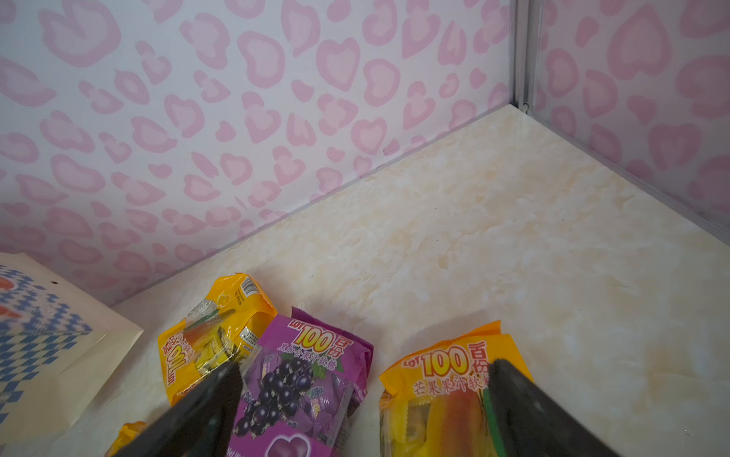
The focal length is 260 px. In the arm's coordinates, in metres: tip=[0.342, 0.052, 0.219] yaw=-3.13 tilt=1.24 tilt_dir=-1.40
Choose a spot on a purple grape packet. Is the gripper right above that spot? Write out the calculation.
Purple grape packet: pixel (300, 380)
Where the gripper would land: (438, 428)
Error right in the image ~ -0.127 m
Error up in the image ~ 0.042 m
Image right, in the arm's axes = (cos(yaw), sin(yaw)) = (cos(-3.13), sin(-3.13)) = (-1.000, -0.012)
Image up, in the arm's axes = (-sin(yaw), cos(yaw)) = (0.012, -1.000)
Move = error right * image right + error up * image up = -0.127 * (-1.000, -0.012) + 0.042 * (0.012, -1.000) = (0.128, -0.040) m
New position = tip + move = (0.342, 0.052) + (0.128, -0.040) = (0.470, 0.012) m
Length of the move = sqrt(0.128**2 + (-0.040)**2) = 0.134 m
Lined up (within 0.02 m)? 0.134 >= 0.02, so no
